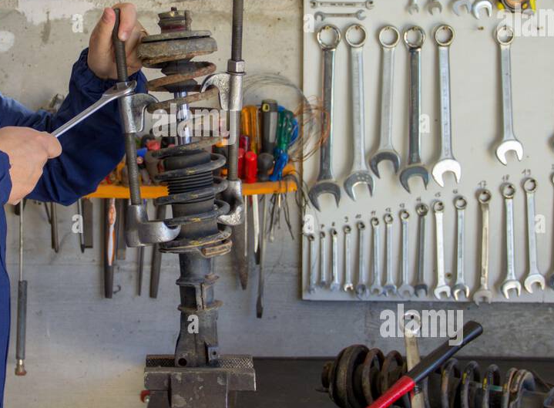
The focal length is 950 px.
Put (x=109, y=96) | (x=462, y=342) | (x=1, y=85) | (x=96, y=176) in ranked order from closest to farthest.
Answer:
(x=109, y=96)
(x=96, y=176)
(x=462, y=342)
(x=1, y=85)

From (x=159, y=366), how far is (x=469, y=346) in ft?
5.24

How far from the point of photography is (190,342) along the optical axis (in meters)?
1.65

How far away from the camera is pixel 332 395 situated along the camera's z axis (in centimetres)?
223

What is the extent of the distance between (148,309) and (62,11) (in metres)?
0.96

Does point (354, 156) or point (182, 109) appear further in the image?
point (354, 156)

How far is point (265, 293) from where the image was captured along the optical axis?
2.96m

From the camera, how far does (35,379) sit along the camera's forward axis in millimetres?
2976

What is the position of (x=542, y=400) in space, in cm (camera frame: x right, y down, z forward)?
(57, 42, 213)

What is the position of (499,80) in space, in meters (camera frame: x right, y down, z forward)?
(0.66, -0.37, 2.90)

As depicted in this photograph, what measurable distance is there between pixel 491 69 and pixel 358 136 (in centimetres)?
45

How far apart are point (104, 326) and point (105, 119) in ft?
4.58

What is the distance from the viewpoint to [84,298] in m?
2.95

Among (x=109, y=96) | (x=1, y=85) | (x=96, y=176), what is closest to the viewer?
(x=109, y=96)

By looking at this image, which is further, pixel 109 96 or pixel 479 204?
pixel 479 204

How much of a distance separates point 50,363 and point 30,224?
1.46ft

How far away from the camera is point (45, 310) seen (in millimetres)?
2943

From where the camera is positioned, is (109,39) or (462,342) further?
(462,342)

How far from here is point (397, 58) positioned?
9.46ft

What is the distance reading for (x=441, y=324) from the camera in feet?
9.78

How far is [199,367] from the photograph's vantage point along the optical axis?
164cm

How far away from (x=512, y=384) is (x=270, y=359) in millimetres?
891

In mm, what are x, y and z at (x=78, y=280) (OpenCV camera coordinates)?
(-618, 238, 2938)
